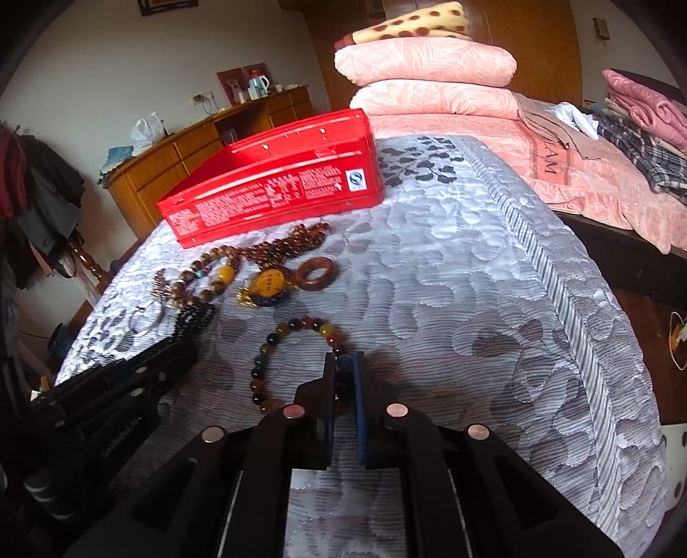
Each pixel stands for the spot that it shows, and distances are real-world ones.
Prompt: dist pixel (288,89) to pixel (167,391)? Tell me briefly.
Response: 2.851 m

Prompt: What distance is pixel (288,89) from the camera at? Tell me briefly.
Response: 2.023 m.

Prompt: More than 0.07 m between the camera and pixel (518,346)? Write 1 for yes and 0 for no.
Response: 1

